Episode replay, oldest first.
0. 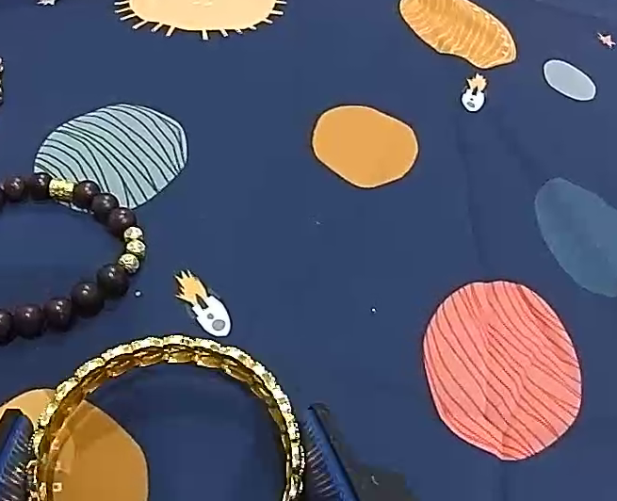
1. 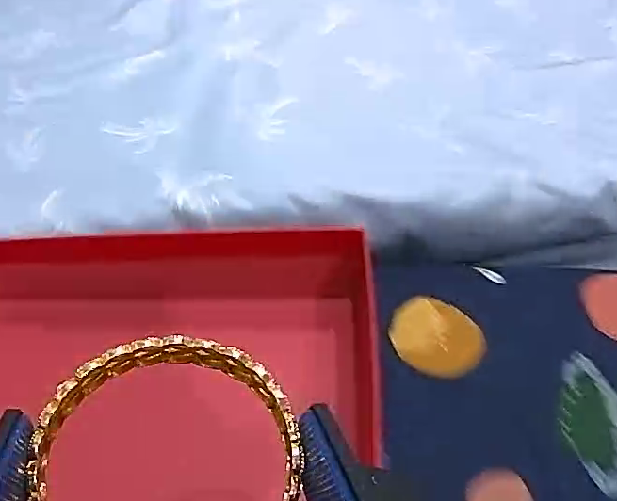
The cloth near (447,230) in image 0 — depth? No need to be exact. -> 17 cm.
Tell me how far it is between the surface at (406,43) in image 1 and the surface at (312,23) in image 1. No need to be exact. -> Straight line: 8 cm.
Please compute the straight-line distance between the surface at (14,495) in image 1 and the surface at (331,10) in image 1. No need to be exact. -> About 46 cm, straight-line.
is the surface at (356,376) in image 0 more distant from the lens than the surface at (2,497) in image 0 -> yes
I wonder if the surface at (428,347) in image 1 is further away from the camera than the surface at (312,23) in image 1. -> no
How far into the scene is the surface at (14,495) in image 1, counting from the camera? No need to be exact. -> The depth is 9 cm.
